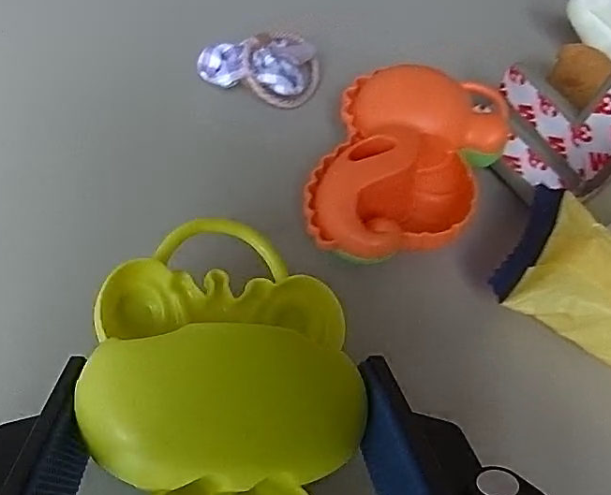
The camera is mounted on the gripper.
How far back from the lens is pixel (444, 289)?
I'd say 16.5 cm.
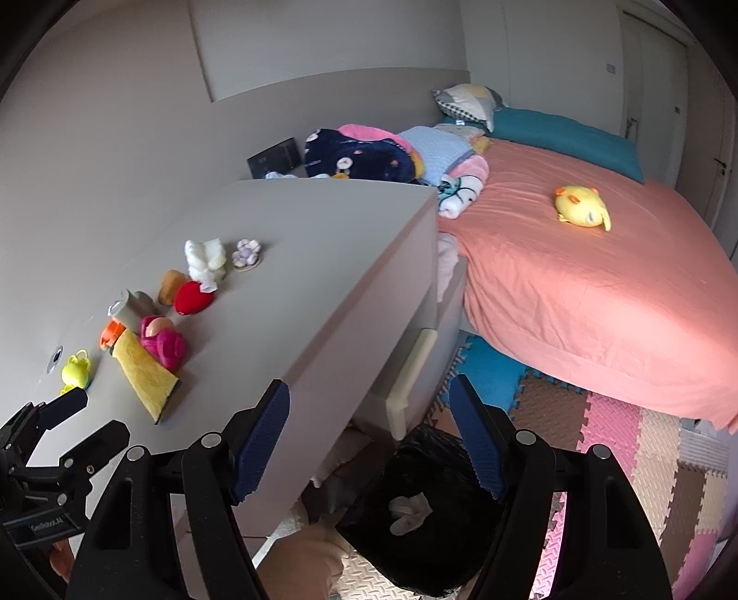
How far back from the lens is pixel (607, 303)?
I'd say 57.2 cm.
